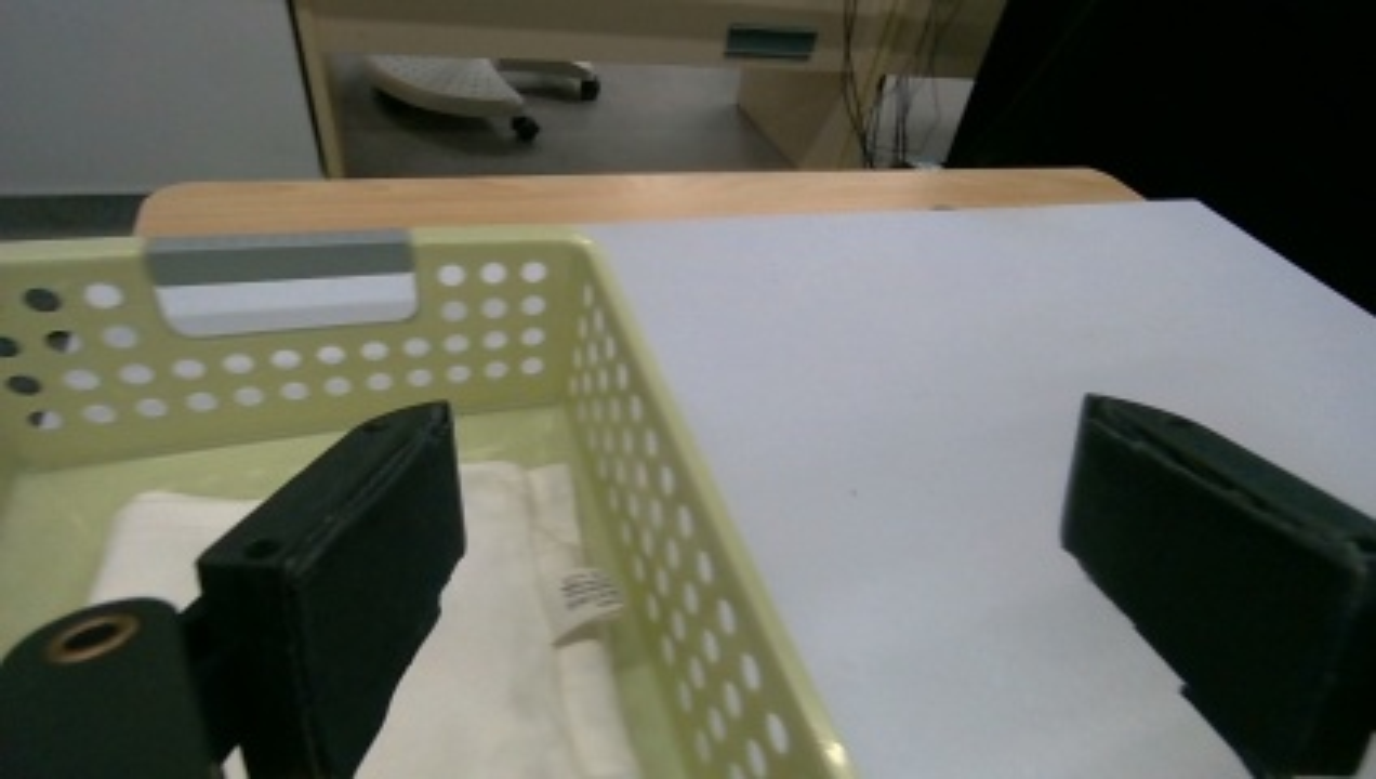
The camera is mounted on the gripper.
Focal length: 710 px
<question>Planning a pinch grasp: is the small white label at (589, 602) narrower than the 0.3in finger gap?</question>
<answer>no</answer>
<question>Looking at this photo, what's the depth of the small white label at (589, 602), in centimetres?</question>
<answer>Depth: 21.7cm.</answer>
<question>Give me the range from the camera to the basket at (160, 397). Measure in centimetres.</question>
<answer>It's roughly 24.7cm from the lens.</answer>
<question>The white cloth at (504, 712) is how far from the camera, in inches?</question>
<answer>It's about 7.6in away.</answer>
